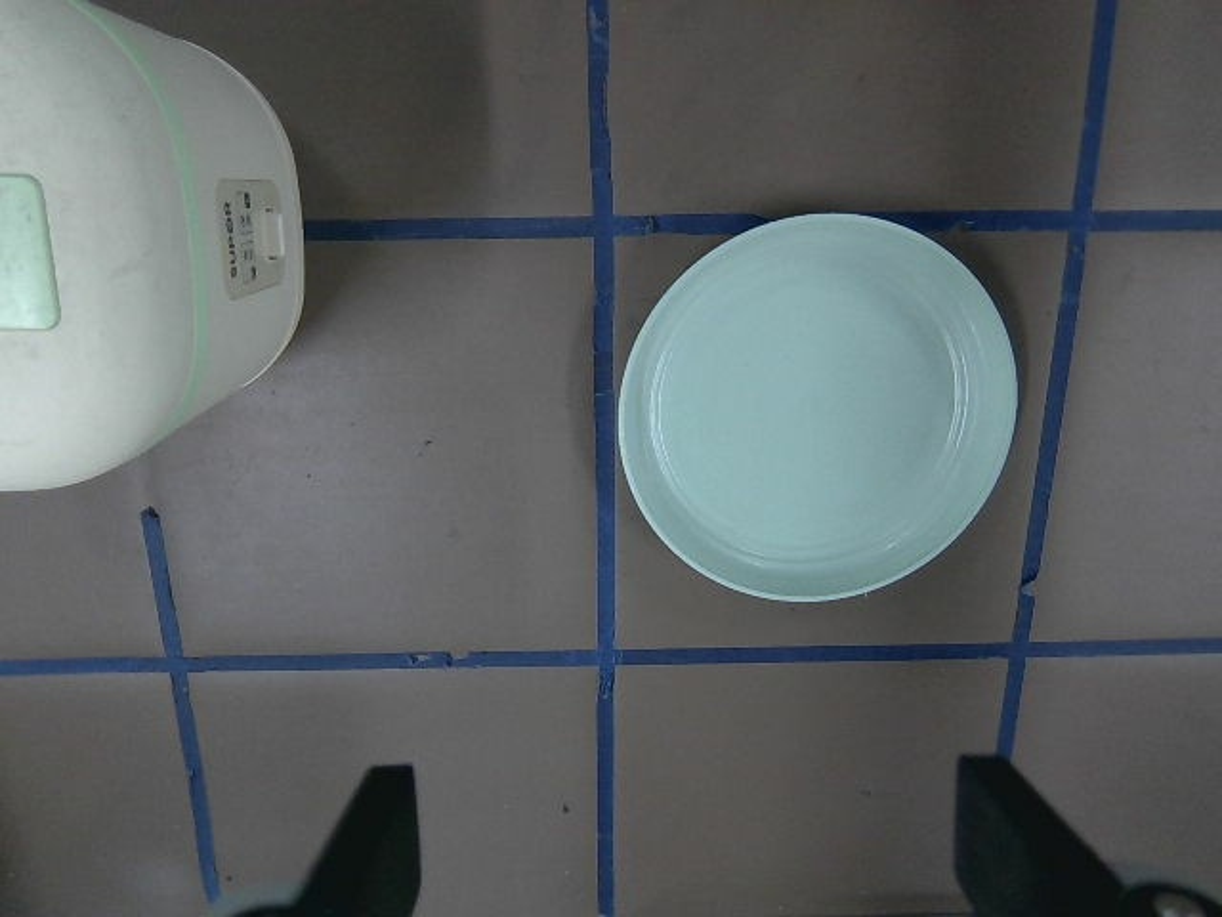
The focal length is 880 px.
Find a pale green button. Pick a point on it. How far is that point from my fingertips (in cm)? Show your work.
Where the fingertips would meet: pixel (682, 784), depth ≈ 16.0 cm
Pale green button: pixel (27, 268), depth ≈ 26.0 cm
Ahead = object depth − fingertip depth = 26.0 − 16.0 = 10.0 cm
Right of the fingertips ≈ -18.7 cm
Down from the fingertips ≈ -11.5 cm
Total distance = √(ahead² + right² + down²) = √(10.0² + (-18.7)² + (-11.5)²) = 24.1 cm
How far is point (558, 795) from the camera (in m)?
0.535
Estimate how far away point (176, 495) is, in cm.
47.6
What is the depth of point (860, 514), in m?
0.476
